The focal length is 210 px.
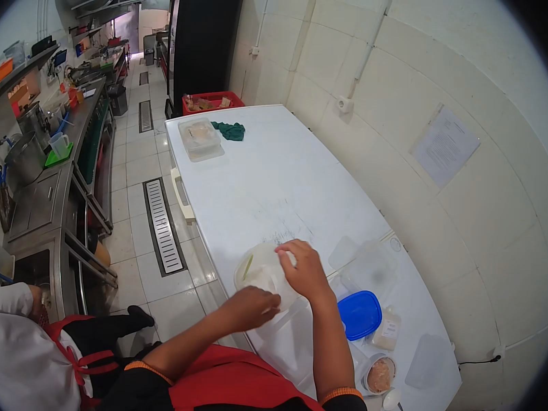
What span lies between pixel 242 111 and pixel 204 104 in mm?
1119

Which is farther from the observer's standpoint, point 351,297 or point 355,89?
point 355,89

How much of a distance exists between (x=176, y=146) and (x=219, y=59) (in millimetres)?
1813

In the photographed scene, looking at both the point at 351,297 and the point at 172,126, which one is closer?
the point at 351,297

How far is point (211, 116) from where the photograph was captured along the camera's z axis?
1.153 metres

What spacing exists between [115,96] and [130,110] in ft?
1.341

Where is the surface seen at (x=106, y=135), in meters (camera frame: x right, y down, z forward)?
(-2.009, -0.889, 1.853)

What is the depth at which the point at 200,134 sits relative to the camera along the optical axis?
92.6 centimetres

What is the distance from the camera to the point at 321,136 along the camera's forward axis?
4.288 ft

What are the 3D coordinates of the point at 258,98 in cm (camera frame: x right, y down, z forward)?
(-12.7, -98.1, 173.9)

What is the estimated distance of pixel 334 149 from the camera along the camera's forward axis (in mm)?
1250

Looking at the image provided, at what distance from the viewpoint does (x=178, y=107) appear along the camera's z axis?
2093 mm

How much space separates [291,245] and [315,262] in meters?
0.063

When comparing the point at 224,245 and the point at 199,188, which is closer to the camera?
the point at 224,245

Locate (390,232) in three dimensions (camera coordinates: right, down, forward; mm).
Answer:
(581, 127, 922)

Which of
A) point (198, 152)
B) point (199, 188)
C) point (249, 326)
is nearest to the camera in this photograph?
point (249, 326)

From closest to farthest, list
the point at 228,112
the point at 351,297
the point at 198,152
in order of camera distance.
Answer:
the point at 351,297 → the point at 198,152 → the point at 228,112

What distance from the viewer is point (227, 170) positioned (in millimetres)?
894

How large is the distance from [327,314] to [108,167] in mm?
2383

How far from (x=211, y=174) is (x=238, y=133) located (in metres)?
0.332

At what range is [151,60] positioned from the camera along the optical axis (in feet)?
15.574

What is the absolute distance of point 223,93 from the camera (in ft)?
7.354

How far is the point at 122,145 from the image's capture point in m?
2.151
